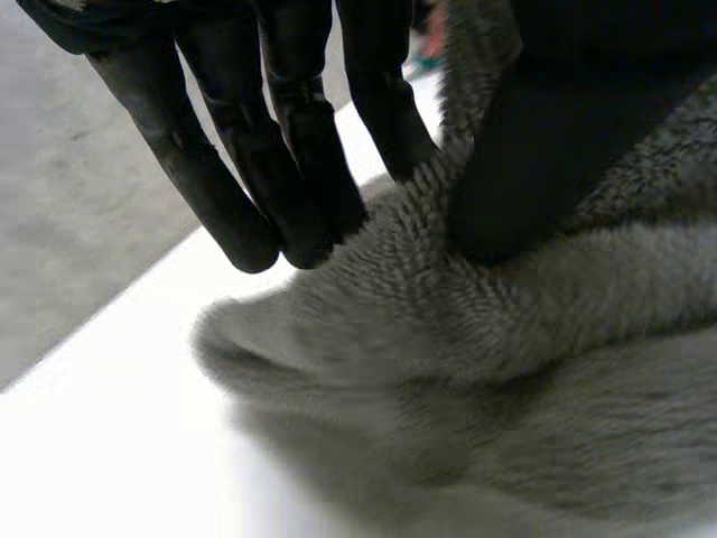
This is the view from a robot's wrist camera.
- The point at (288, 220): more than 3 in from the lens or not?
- yes
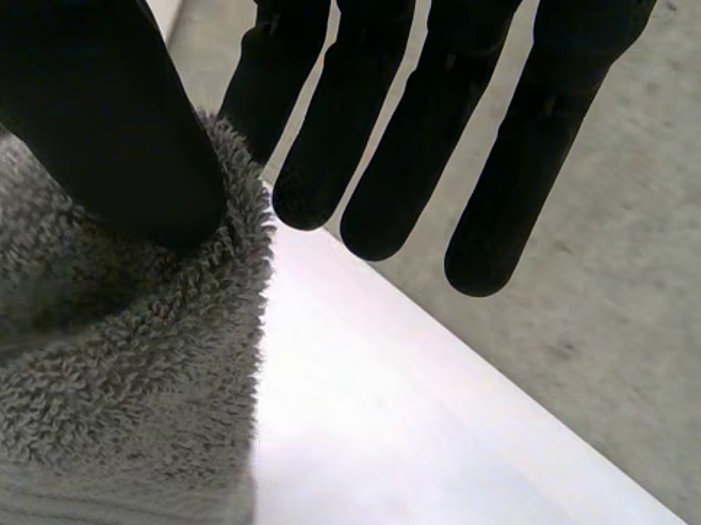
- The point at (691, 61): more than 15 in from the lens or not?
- yes
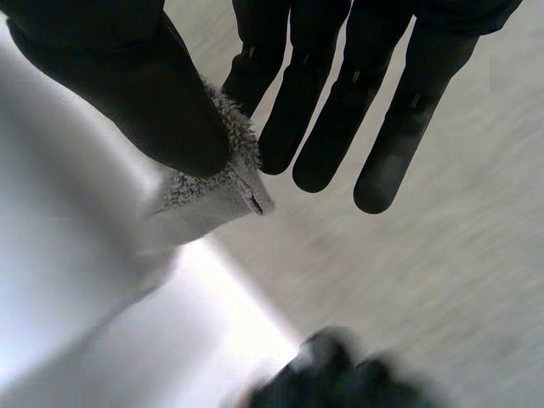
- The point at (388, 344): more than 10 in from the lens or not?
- yes
